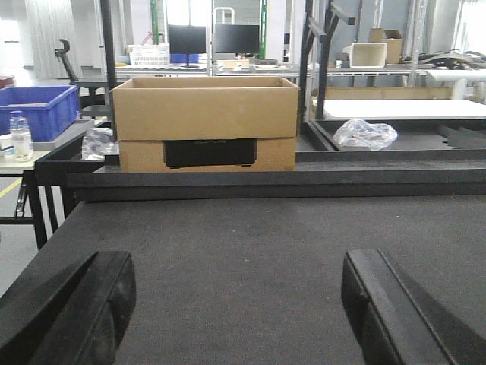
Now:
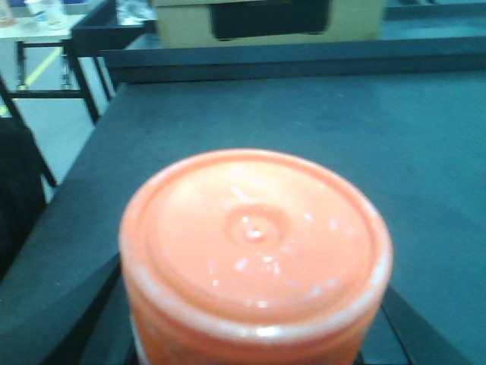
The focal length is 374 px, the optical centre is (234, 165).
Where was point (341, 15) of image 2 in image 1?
[264, 153]
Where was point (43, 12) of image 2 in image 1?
[12, 147]
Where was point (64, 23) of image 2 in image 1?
[30, 157]
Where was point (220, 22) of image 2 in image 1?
[172, 154]
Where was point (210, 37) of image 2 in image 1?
[163, 165]
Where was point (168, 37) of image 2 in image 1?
[128, 164]
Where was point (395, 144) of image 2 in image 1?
[309, 246]
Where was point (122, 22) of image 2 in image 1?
[85, 157]
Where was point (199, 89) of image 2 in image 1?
[150, 206]
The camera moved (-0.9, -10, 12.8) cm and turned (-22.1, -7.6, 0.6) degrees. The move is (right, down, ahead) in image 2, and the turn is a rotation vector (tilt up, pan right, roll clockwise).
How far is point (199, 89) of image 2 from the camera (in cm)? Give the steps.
Match in image 1: (150, 206)
Lens distortion: small
With the camera's turn undone = (150, 206) rotated by (22.1, 7.6, -0.6) degrees = (199, 60)
Shift in y = 60 - 89 = -29 px
Pixels from centre = 60 - 165 = -105 px
Depth = (focal length · move down - pixels from centre · move ahead) / shift = (374 · (-10) - (-105) · 12.8) / (-29) = (-3740 - (-1344)) / (-29) = -2396 / (-29) = 82.6 cm
